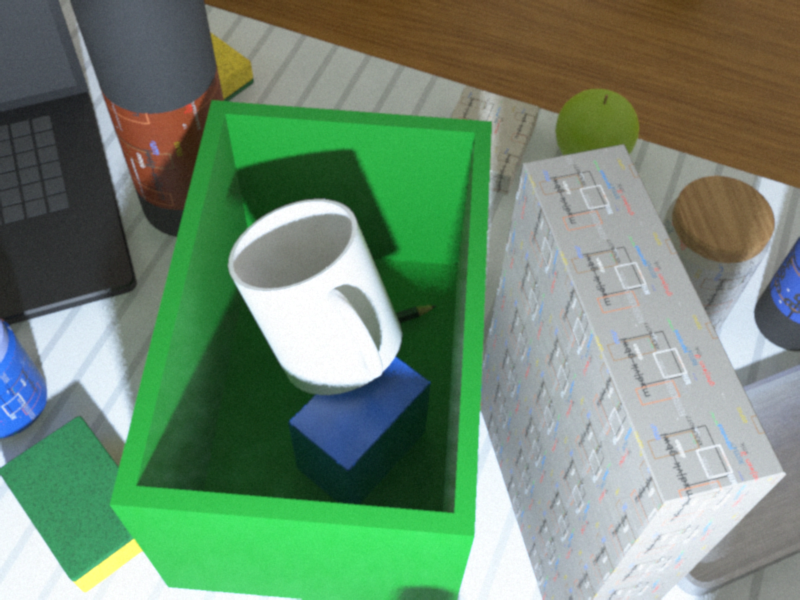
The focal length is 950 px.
lens-to-sponge near [73, 502] distance: 0.658 meters
range the jar near [720, 239] to the mug near [319, 299]: 0.292 meters
the spot at [534, 481] camera range: 0.618 meters
range to the jar near [720, 239]: 0.672 meters
depth at the box near [612, 390]: 0.440 meters
the mug near [319, 299] camera distance: 0.587 meters
viewer distance to the spot at [56, 133]: 0.864 meters
